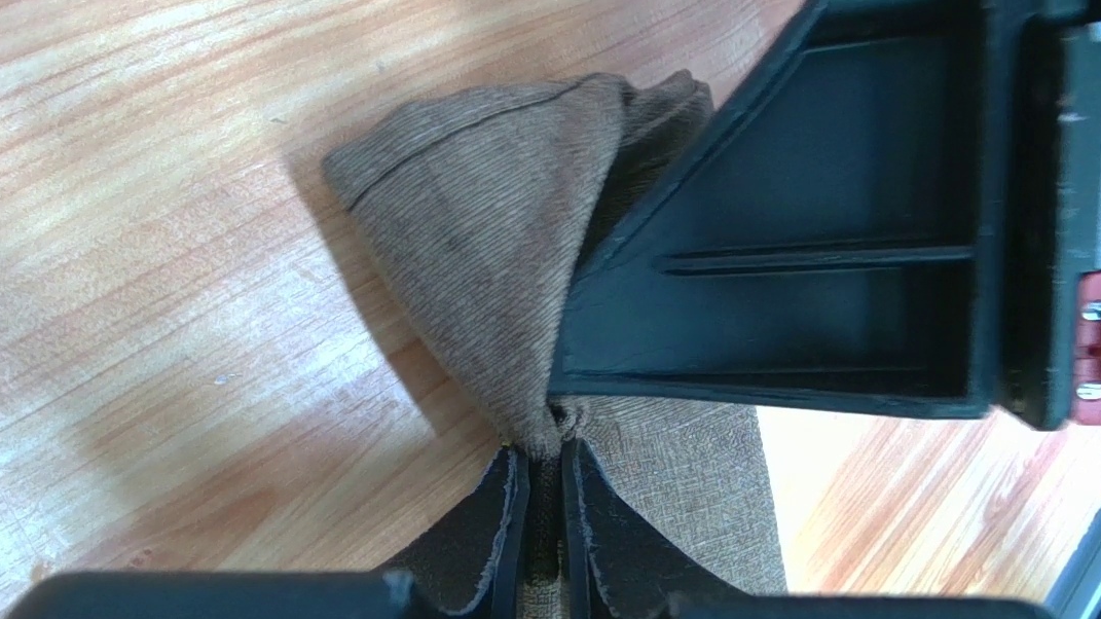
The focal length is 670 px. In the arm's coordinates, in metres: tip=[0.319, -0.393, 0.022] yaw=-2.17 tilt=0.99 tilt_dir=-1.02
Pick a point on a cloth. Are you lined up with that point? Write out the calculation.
Cloth: at (497, 174)
Going straight down, the gripper lands at: (525, 452)
Gap right in the picture ~ -0.019 m
Gap up in the picture ~ 0.057 m
Picture right, in the arm's axes = (cos(yaw), sin(yaw)) = (cos(-2.17), sin(-2.17)) = (-0.564, -0.826)
Picture up, in the arm's axes = (-sin(yaw), cos(yaw)) = (0.826, -0.564)
Move = gap right * picture right + gap up * picture up = -0.019 * (-0.564, -0.826) + 0.057 * (0.826, -0.564) = (0.058, -0.016) m
Target = tip + move = (0.319, -0.393) + (0.058, -0.016) = (0.377, -0.409) m
Distance to move = sqrt(0.058**2 + (-0.016)**2) = 0.060 m
Lined up (within 0.02 m)? 0.060 >= 0.02, so no
